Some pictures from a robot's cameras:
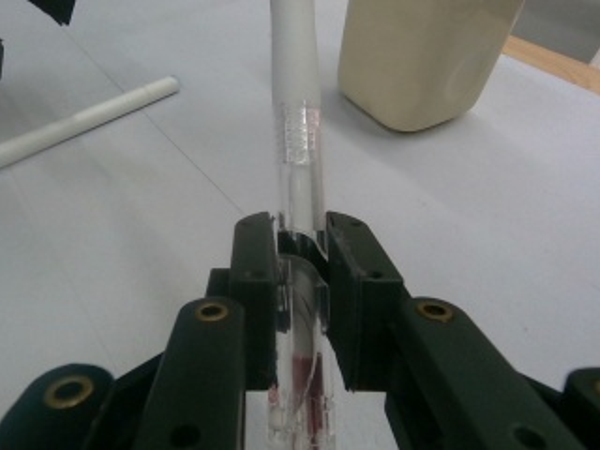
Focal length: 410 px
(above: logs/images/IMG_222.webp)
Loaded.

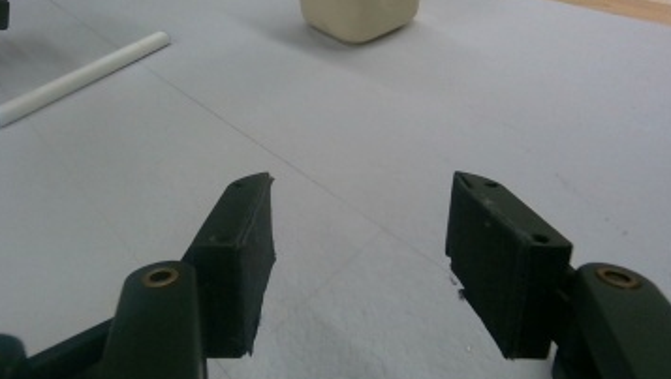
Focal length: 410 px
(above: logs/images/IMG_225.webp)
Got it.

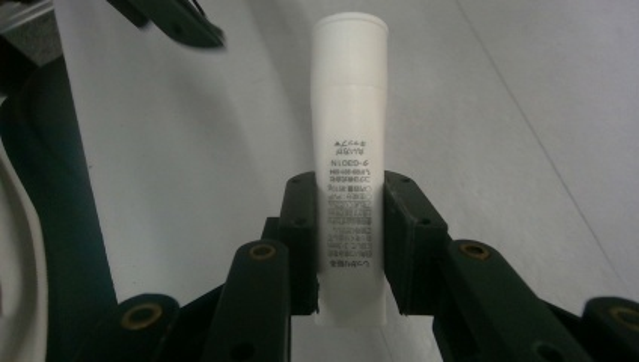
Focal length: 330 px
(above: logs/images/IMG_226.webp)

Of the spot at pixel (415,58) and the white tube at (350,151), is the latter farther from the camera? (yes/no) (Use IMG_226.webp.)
No
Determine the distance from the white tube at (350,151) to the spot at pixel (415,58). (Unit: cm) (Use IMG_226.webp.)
9.5 cm
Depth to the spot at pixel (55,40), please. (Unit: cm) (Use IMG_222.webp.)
33.1 cm
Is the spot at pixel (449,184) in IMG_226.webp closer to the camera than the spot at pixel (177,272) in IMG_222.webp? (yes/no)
Yes
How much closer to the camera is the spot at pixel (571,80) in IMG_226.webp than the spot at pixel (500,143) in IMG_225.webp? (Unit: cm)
9.3 cm
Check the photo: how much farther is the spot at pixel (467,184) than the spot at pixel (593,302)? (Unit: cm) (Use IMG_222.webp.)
4.8 cm
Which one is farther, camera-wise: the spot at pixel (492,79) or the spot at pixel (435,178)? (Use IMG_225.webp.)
The spot at pixel (492,79)
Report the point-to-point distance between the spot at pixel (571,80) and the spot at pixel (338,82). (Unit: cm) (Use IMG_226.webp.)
12.1 cm
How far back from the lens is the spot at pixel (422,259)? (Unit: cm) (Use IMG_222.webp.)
21.0 cm
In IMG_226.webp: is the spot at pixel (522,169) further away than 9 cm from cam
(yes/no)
Yes
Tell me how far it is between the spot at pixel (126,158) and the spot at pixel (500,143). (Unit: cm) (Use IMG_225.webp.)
21.9 cm
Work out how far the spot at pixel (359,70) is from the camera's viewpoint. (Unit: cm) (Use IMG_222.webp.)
27.3 cm
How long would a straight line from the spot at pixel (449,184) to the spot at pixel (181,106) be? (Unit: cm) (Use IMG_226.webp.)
13.2 cm
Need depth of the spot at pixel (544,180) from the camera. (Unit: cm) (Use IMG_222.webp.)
26.0 cm
